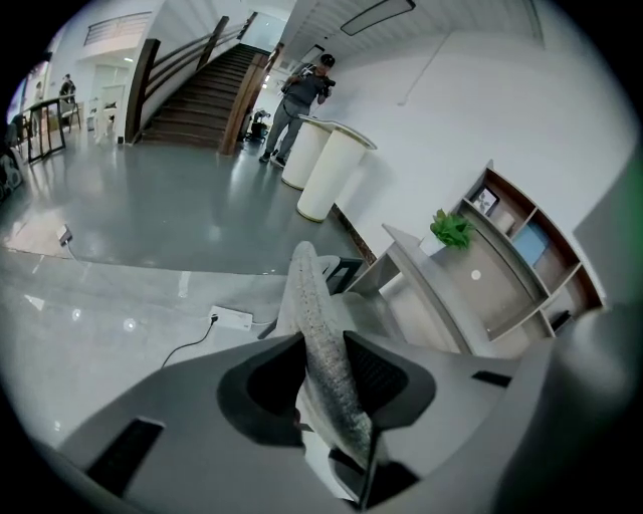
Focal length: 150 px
Operator: Could you estimate how far pixel (269,189) is from the camera (cm)? Number only.
Robot: 134.7
Operator: Give me the range from the camera to pixel (356,249). (in cm) Number only.
Robot: 125.1
Operator: Along the viewing direction, how far away is pixel (213,196) (cm)? Number only.
Robot: 89.1
Operator: Find the distance between pixel (383,188) and the camera. (in cm) Number only.
Robot: 112.1
Operator: delta depth pixel (240,171) vs pixel (205,340) (cm)? Number only.
Robot: 81.4
Operator: What's the camera's distance to pixel (205,192) (cm)? Number only.
Robot: 87.5
Operator: What is the distance between pixel (269,189) and pixel (205,192), measured point to point (cm)? Number only.
Robot: 60.5
